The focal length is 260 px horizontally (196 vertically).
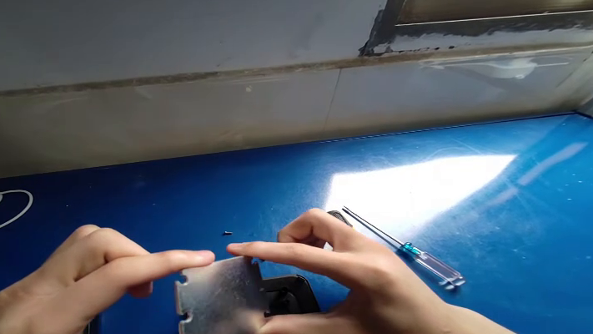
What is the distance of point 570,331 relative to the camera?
23.6 cm

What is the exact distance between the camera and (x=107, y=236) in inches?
3.91

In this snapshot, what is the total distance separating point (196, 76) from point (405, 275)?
35.9 cm

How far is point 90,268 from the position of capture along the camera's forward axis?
91 millimetres

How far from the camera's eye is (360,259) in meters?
0.152

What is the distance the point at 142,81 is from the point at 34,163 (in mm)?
249

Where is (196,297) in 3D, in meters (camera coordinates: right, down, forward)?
(-0.046, 0.081, 0.108)

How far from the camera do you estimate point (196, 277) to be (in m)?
0.112

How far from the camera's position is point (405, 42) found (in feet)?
1.396

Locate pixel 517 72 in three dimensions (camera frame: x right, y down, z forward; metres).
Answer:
(0.486, -0.277, 0.770)

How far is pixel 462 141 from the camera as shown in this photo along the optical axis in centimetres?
47.9

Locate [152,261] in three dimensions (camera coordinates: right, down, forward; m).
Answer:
(-0.062, 0.055, 0.099)

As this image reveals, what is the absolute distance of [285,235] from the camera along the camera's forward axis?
0.177 meters

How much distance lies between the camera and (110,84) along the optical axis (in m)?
0.310
